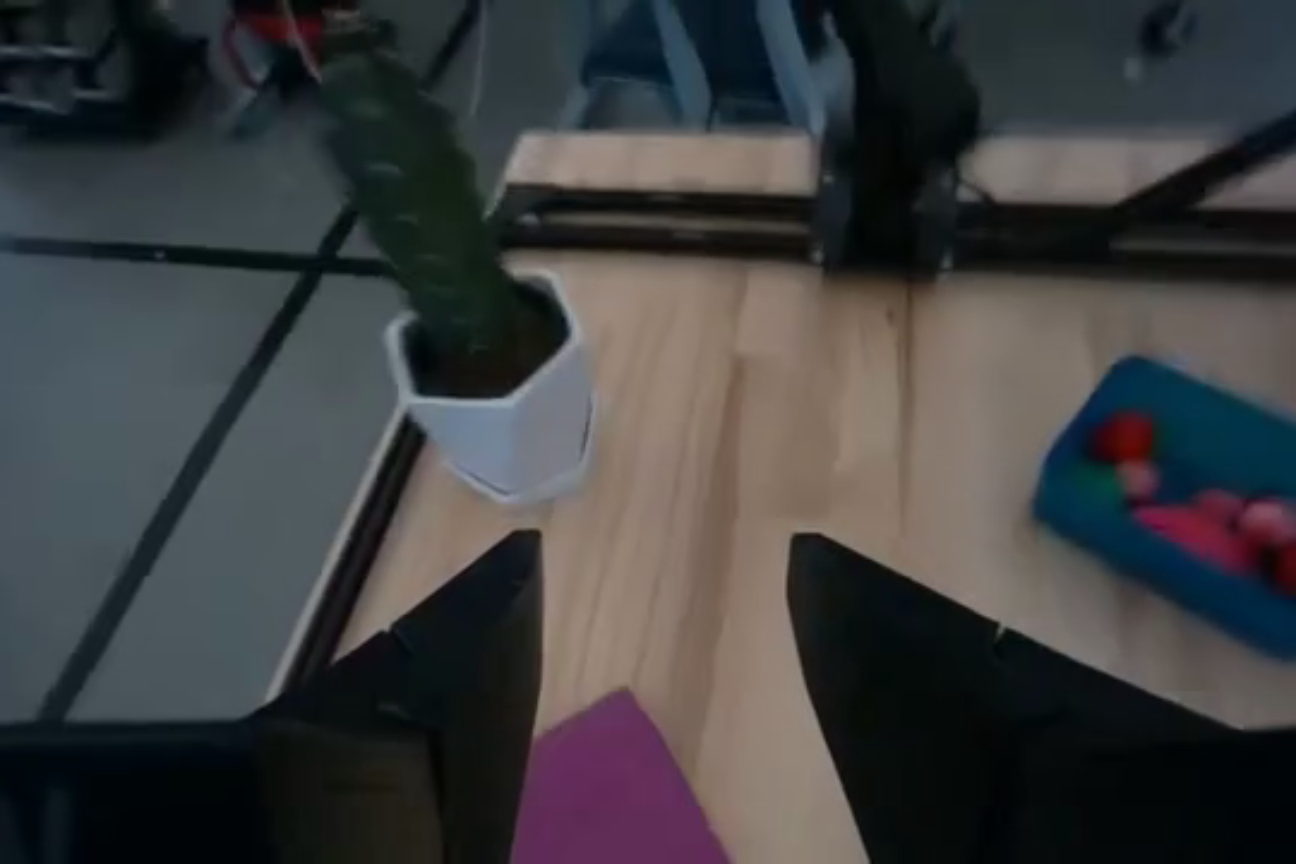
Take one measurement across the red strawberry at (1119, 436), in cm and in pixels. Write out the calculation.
Physical size ≈ 4.3 cm
Endpoints: (1090, 436), (1153, 436)
Size in pixels = 1153 - 1090 = 63 px
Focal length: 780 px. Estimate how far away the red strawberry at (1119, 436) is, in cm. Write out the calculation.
Depth = focal length · physical size / size in pixels = 780 · 4.3 / 63 = 53.2 cm
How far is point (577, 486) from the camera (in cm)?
62.3
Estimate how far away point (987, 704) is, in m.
0.06
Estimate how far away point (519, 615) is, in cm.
8.5
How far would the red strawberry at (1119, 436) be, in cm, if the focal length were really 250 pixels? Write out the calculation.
Depth = focal length · physical size / size in pixels = 250 · 4.3 / 63 = 17.1 cm
